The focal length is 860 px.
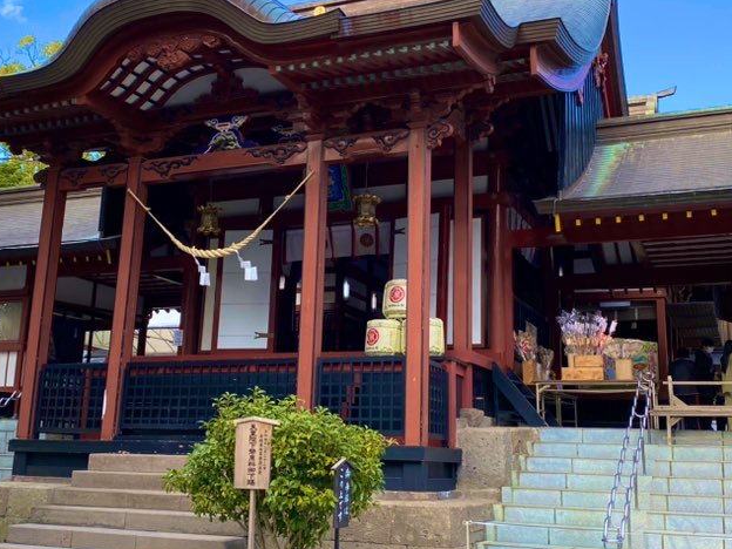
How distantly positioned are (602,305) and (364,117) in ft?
29.7

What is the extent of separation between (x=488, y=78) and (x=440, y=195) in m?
3.10

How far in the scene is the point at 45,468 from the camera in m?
10.4

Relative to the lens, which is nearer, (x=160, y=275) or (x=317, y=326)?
(x=317, y=326)

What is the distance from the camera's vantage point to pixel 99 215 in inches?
649

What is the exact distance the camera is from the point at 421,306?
8626 millimetres

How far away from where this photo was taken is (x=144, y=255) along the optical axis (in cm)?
1467

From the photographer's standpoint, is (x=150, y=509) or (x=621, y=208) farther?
(x=621, y=208)

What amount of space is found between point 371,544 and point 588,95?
8450mm

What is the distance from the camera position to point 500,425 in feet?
35.6

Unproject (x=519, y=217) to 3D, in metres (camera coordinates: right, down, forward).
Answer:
(2.22, -0.83, 12.50)

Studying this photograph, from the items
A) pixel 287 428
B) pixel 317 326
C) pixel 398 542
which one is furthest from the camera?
pixel 317 326

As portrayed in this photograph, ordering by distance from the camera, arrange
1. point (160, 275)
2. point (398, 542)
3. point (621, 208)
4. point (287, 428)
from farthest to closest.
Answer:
point (160, 275) > point (621, 208) > point (398, 542) > point (287, 428)

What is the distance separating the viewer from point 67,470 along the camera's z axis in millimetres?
10259

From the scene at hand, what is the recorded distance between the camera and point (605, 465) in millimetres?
8974

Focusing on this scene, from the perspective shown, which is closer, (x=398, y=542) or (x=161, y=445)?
(x=398, y=542)

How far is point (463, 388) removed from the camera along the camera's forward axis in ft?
31.8

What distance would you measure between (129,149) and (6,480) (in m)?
4.29

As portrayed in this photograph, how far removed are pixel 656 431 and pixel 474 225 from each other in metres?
3.42

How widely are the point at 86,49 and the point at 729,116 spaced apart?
31.9ft

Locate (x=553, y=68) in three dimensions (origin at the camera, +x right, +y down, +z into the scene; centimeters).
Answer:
(202, -223, 925)

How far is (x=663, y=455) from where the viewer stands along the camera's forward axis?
9.06 meters

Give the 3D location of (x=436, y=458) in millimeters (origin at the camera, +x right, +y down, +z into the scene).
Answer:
(697, 1803, 8560)
